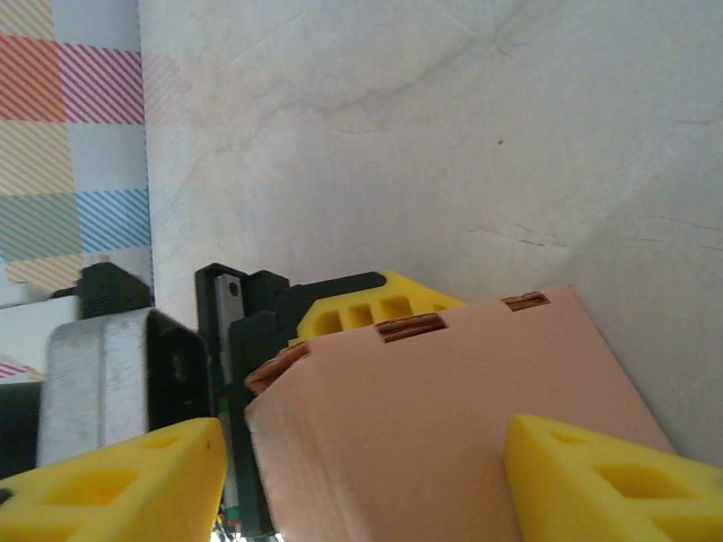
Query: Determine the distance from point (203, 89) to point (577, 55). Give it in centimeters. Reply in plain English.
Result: My estimate is 31.4 cm.
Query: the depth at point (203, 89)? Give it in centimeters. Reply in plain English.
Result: The depth is 36.5 cm.
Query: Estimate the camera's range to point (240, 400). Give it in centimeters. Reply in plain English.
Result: Its depth is about 15.1 cm.
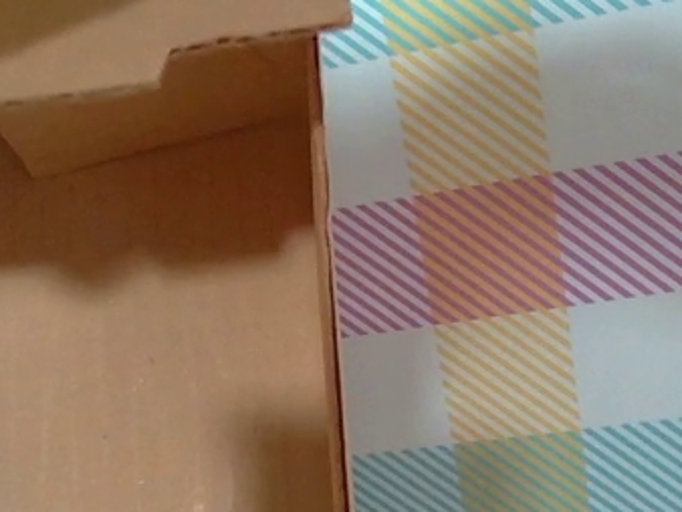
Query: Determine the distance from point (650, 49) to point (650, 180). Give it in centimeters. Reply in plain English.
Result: My estimate is 7.8 cm.
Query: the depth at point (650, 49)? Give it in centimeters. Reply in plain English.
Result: The depth is 48.2 cm.
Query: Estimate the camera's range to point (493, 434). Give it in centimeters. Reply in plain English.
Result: Its depth is about 54.2 cm.
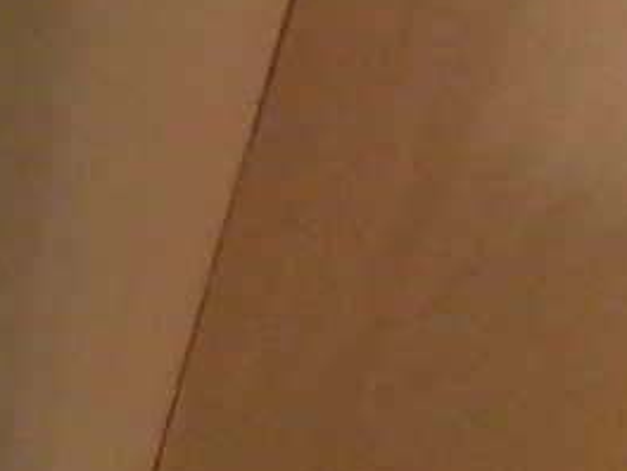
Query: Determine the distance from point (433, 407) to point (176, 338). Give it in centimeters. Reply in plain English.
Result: My estimate is 1.9 cm.
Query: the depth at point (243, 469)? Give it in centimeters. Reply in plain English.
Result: The depth is 6.8 cm.
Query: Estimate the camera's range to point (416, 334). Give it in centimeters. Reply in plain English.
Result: Its depth is about 6.3 cm.
